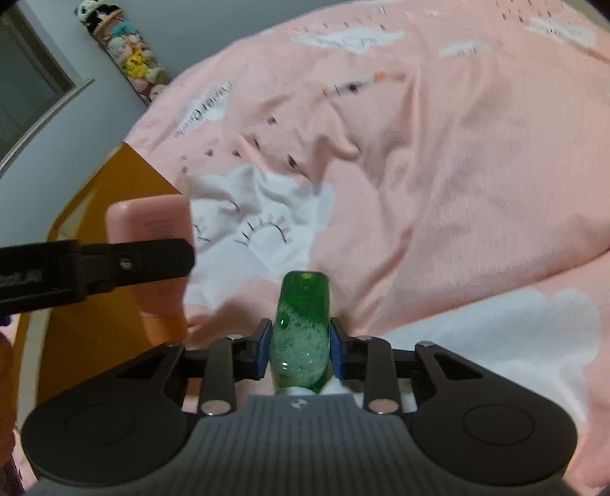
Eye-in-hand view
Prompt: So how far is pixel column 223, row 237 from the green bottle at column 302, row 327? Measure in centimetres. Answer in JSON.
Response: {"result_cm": 17.5}

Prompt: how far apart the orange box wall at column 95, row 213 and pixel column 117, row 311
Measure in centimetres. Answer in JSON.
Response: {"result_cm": 8.1}

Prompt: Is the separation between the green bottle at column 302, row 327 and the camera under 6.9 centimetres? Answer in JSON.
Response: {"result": false}

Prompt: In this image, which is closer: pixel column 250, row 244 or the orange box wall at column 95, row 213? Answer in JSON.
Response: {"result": "orange box wall at column 95, row 213"}

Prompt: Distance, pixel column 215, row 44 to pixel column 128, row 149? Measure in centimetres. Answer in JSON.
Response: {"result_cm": 185.1}

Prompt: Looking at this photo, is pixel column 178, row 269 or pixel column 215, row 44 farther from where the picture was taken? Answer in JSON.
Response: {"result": "pixel column 215, row 44"}

